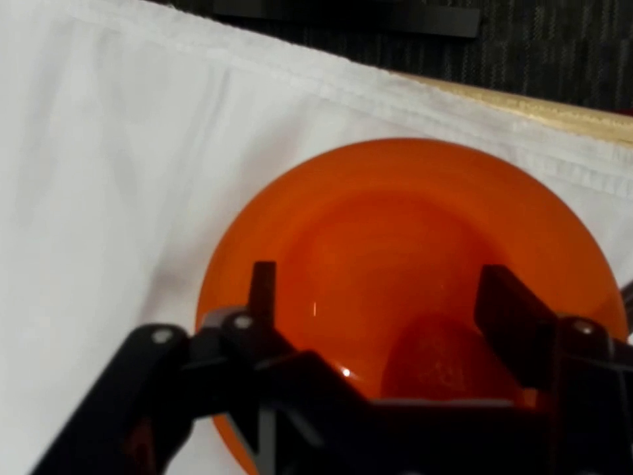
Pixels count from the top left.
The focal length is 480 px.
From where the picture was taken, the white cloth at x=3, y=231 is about 20 centimetres away.
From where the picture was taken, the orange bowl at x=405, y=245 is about 17 centimetres away.
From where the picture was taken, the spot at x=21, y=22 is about 19 centimetres away.
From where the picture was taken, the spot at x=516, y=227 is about 16 centimetres away.
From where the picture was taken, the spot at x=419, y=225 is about 17 centimetres away.
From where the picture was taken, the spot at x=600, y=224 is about 17 centimetres away.
